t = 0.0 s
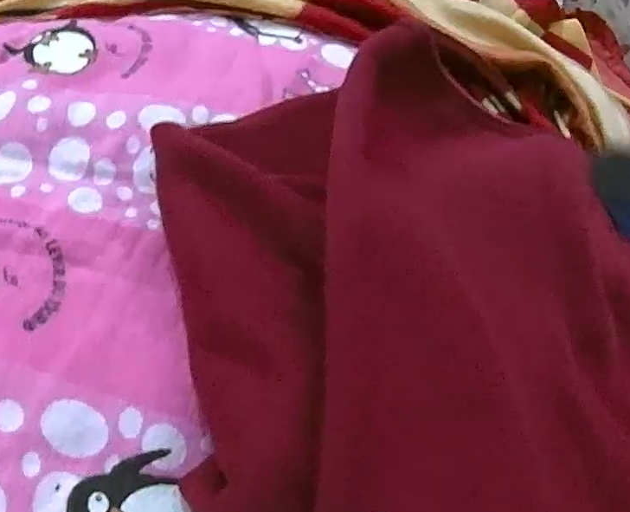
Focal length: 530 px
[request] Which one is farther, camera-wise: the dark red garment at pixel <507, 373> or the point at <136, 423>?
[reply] That's the dark red garment at pixel <507, 373>.
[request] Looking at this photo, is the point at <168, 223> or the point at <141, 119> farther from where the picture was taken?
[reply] I'd go with the point at <141, 119>.
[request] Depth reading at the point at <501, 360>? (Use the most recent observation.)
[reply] 0.176 metres, roughly.
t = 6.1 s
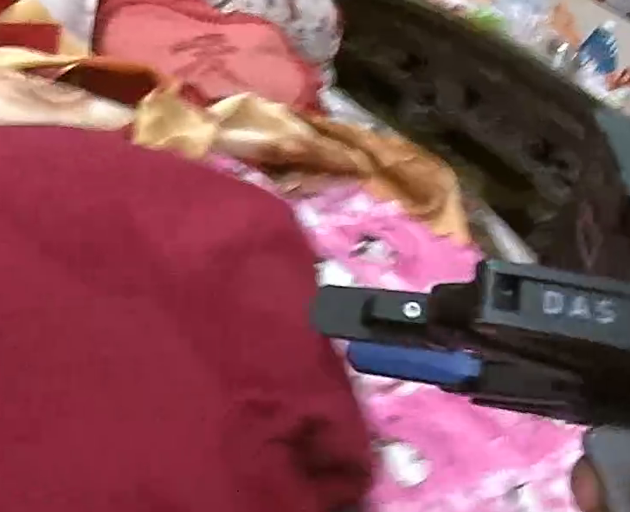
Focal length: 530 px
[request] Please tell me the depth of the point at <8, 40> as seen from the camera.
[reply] Estimated at 0.415 metres.
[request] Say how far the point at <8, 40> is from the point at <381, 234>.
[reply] Around 0.417 metres, point to point.
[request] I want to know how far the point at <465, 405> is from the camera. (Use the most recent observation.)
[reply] I'd estimate 0.377 metres.
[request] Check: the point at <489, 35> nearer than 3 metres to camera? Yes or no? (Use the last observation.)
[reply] yes
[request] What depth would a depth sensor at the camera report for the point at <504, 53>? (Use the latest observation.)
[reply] Somewhere near 1.008 metres.
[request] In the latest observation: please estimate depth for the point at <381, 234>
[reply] Depth: 0.563 metres.
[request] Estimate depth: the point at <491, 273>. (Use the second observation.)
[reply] About 0.139 metres.
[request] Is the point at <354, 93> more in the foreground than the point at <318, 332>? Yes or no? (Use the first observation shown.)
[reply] no
